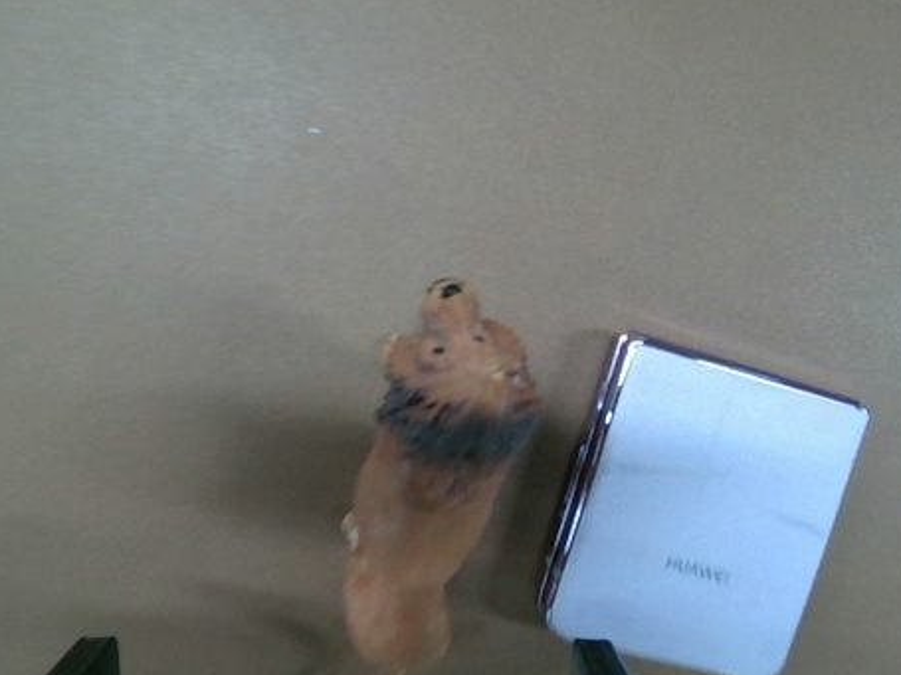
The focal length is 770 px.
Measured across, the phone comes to 7.4 cm.
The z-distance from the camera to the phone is 20.7 cm.
